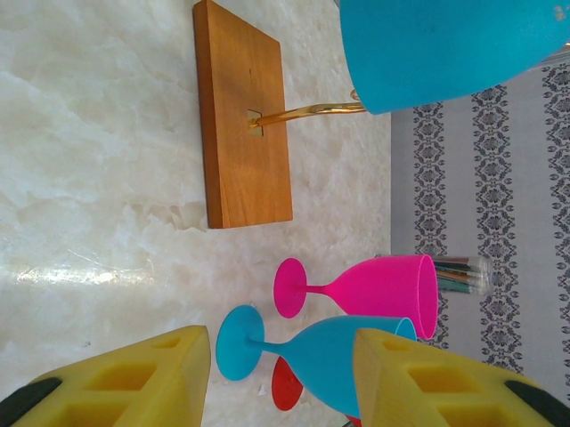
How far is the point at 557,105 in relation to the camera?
71.8 cm

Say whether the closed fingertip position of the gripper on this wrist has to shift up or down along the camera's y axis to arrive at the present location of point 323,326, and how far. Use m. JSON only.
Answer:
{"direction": "down", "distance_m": 0.054}

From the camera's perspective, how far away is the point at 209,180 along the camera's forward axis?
0.327 metres

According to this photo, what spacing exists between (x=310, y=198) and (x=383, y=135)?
1.256 feet

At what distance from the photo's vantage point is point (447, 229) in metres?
0.798

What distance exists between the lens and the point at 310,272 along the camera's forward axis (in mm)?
487

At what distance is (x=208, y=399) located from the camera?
0.322 metres

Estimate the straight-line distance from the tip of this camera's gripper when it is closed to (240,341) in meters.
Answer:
0.283

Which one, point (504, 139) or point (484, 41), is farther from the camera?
point (504, 139)

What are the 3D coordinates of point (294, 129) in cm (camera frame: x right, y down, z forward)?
(2.1, -11.7, 47.1)

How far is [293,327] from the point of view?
44.5cm

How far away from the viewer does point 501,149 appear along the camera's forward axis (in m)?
0.763

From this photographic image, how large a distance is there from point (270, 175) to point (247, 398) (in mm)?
237

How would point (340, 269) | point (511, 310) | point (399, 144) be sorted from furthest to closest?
point (399, 144), point (511, 310), point (340, 269)

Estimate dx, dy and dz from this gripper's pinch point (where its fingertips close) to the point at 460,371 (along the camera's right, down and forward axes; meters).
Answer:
(0.035, -0.004, -0.026)

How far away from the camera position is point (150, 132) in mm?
285

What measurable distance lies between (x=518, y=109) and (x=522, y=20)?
0.766 metres

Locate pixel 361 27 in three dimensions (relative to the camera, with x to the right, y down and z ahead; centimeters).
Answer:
(3.8, -8.8, 16.1)

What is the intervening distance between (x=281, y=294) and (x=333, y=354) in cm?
16.5

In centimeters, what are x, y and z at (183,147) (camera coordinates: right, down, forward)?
(-8.5, -6.2, 31.3)

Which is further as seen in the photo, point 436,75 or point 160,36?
point 160,36

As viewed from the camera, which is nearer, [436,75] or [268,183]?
[436,75]

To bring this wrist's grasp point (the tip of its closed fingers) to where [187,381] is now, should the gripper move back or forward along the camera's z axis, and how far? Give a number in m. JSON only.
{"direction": "back", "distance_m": 0.019}

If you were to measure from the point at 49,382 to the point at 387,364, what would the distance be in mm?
64

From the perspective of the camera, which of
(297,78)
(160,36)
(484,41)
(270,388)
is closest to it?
(484,41)

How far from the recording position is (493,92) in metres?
0.791

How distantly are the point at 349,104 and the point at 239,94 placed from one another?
10.9cm
